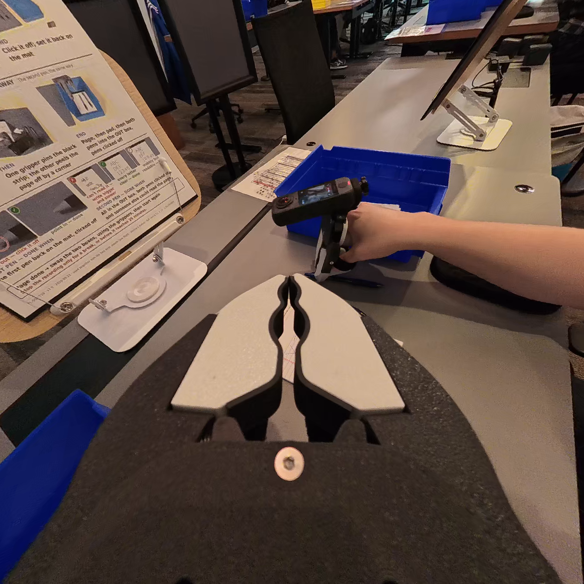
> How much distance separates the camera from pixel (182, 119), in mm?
3386
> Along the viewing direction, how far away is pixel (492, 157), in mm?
686
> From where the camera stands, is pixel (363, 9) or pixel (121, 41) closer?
pixel (121, 41)
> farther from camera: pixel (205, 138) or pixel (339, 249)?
pixel (205, 138)
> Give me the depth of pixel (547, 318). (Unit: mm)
365
